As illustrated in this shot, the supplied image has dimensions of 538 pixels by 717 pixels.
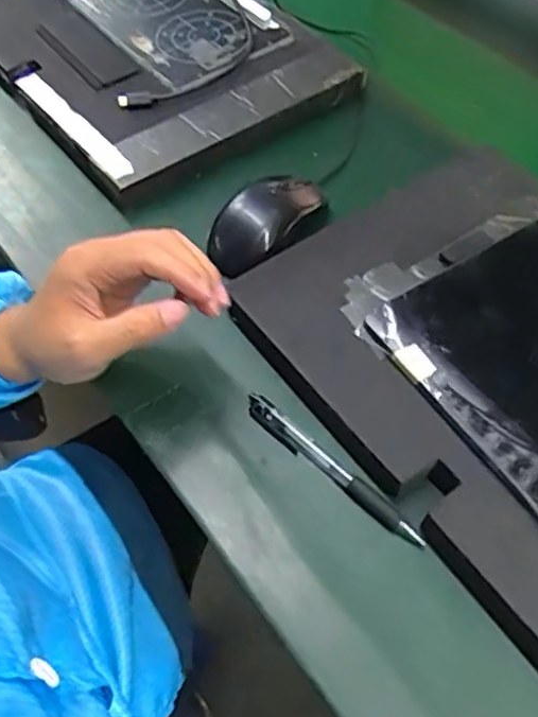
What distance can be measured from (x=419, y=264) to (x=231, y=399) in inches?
6.36

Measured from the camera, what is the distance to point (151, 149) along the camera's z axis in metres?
0.539

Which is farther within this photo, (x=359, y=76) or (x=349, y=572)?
(x=359, y=76)

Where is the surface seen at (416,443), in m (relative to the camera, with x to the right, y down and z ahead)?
(0.087, 0.050, 0.395)

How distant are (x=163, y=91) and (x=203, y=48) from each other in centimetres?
6.9

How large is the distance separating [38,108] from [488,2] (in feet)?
1.792

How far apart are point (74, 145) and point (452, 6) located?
0.534 metres

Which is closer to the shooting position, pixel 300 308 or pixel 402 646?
pixel 402 646

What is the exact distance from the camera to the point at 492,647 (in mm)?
355

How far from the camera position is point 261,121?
1.820 feet

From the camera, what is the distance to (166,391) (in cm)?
44.2

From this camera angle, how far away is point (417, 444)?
0.395m

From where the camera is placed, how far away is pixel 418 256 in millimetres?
469

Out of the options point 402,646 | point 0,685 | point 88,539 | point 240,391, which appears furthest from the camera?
point 88,539

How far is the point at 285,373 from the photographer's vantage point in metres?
0.446

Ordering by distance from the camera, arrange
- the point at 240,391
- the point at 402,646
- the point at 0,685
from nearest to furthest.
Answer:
the point at 0,685
the point at 402,646
the point at 240,391

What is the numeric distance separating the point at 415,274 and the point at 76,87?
0.343 meters

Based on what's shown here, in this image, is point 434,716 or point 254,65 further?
point 254,65

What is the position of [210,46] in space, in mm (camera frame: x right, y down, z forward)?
(-54, -287, 607)

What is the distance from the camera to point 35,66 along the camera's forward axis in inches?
23.37

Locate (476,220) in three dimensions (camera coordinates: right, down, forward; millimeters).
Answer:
(152, -101, 490)

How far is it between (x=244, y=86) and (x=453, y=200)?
8.31 inches

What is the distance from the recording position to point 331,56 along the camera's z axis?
59.6 cm
